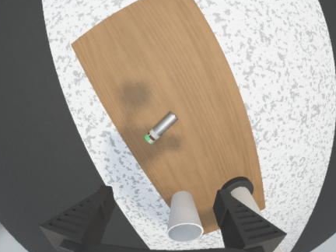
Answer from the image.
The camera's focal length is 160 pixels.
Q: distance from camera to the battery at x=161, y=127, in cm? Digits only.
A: 28.7
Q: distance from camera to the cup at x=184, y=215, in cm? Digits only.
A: 27.2
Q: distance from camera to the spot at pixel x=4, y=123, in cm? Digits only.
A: 93.6
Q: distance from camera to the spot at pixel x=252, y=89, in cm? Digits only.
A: 28.7
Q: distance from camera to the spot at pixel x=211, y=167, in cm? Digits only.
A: 33.7
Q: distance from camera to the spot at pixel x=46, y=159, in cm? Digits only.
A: 103.8
